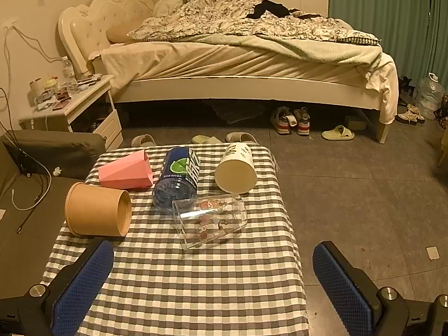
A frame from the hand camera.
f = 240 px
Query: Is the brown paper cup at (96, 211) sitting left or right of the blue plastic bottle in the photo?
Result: left
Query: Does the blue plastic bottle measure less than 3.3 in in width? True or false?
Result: true
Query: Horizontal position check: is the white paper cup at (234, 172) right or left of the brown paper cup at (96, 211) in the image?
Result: right
